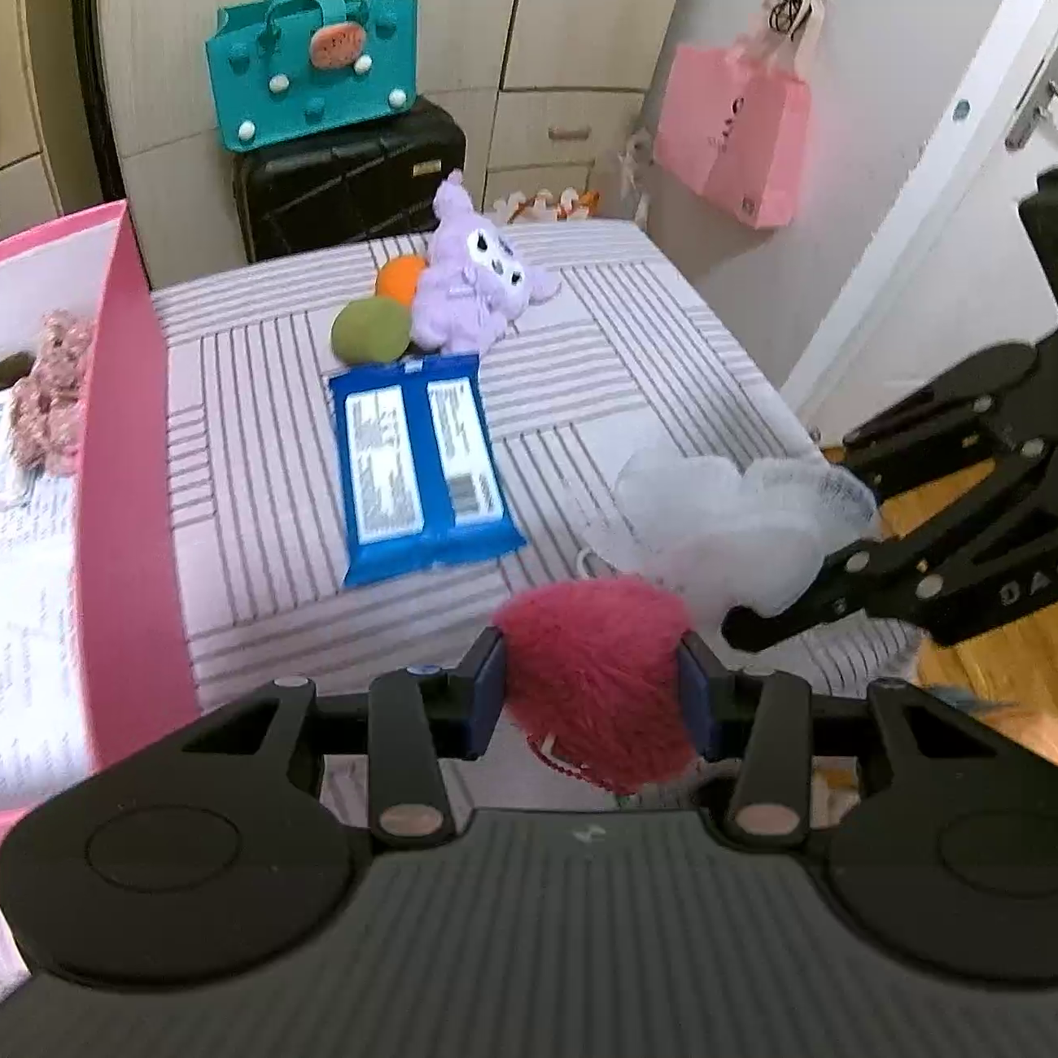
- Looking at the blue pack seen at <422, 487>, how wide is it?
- 72 mm
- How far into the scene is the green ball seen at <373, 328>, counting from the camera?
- 296 mm
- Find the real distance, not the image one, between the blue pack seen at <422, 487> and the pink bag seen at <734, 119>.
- 875 mm
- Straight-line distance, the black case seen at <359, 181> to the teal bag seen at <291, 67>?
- 207 mm
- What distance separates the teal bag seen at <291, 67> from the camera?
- 568 mm
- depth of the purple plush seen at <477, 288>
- 322 mm
